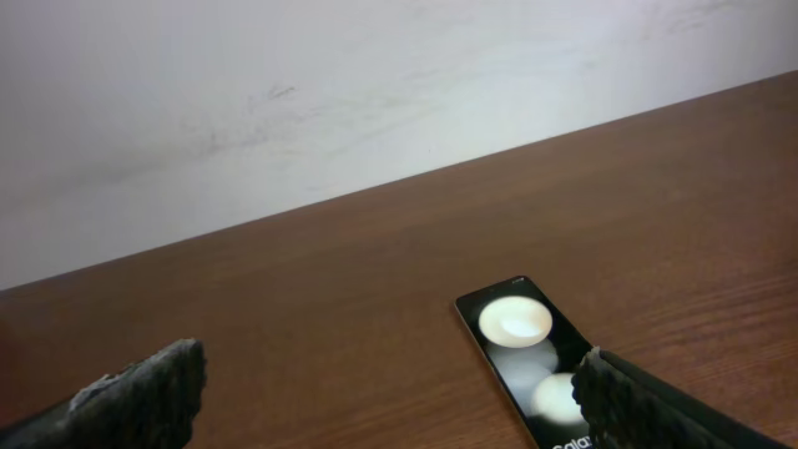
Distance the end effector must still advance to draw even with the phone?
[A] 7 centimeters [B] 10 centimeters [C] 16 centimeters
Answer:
[C] 16 centimeters
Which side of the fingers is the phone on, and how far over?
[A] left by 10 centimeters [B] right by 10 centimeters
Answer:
[B] right by 10 centimeters
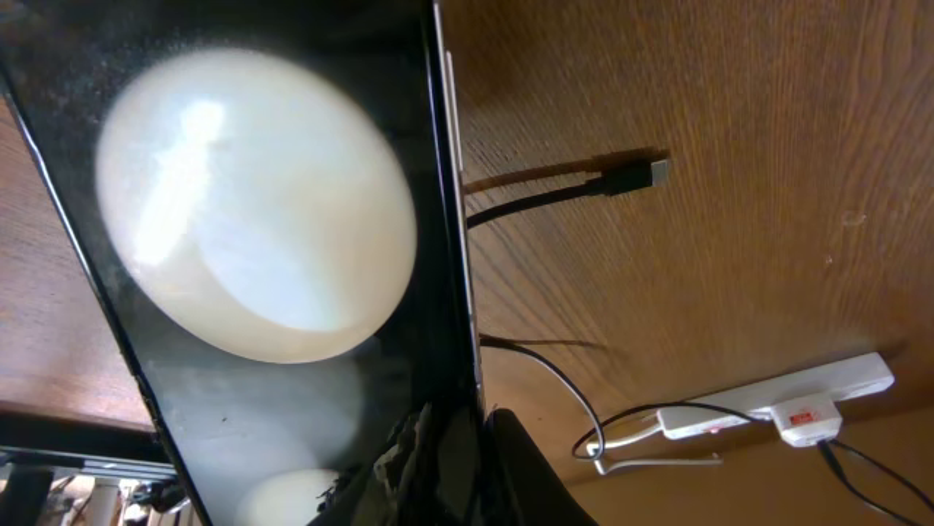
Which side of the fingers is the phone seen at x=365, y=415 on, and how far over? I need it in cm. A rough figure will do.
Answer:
Left by 2 centimeters.
